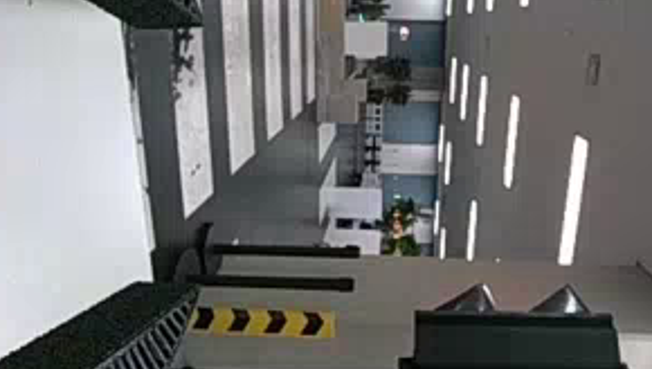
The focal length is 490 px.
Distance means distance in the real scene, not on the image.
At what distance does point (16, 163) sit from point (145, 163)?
182.2 centimetres

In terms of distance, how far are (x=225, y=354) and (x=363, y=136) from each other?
32.459ft

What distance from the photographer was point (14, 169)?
444 mm

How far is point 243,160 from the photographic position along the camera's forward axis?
3.59m

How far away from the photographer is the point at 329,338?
2.55 meters

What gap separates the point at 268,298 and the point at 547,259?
3265 millimetres

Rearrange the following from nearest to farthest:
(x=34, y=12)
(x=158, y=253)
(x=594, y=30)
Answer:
(x=34, y=12) → (x=158, y=253) → (x=594, y=30)

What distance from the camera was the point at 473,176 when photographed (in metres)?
9.10

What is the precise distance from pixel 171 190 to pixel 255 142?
141.1 cm

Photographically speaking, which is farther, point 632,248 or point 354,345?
point 632,248

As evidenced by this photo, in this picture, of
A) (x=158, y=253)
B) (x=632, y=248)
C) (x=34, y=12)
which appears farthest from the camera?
(x=632, y=248)

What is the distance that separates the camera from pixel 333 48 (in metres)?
7.01

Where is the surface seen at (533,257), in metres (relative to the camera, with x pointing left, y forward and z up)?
(-2.309, 5.246, -0.814)

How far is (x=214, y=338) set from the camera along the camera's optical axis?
265.3 centimetres

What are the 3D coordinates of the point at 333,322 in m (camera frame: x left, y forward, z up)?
(-0.048, 2.536, -0.702)

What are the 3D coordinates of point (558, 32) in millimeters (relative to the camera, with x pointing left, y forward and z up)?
(-2314, 4550, 1510)

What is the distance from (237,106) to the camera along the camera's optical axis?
337.0cm

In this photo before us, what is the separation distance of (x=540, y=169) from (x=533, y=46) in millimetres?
1507

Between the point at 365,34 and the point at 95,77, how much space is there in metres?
8.38

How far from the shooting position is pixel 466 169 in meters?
9.86

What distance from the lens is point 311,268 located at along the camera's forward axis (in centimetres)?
325.2

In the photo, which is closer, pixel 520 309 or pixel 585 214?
pixel 520 309

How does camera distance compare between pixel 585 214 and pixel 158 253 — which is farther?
pixel 585 214
